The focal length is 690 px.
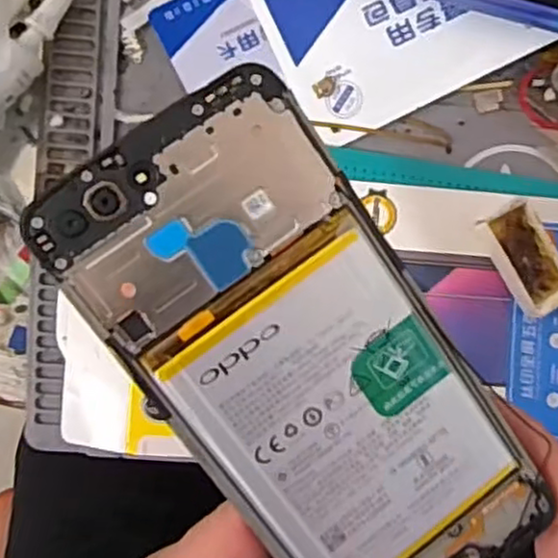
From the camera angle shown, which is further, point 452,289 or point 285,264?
point 452,289

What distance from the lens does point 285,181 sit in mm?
171

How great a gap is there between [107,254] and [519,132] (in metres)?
0.209

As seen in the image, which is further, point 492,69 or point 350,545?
point 492,69

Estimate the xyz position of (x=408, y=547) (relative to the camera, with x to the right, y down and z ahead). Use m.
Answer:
(0.035, 0.073, 0.183)

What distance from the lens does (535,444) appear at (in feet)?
0.622

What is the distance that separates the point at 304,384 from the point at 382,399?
0.022 m

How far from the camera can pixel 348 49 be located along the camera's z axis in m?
0.294

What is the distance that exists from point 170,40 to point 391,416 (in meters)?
0.191

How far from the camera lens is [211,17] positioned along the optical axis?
0.294m

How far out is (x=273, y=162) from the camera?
0.170 meters

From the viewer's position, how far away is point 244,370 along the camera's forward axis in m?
0.172

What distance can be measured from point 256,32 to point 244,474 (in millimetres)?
196

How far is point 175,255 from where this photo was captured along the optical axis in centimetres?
16.7

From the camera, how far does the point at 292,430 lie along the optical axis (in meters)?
0.175

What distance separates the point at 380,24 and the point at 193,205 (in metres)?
0.167

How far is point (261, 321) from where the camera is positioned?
0.172 m

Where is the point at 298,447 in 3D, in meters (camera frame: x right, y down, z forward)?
(0.005, 0.043, 0.176)

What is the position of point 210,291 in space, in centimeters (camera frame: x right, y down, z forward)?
(-1.7, 0.3, 17.0)

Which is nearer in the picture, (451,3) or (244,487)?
(244,487)
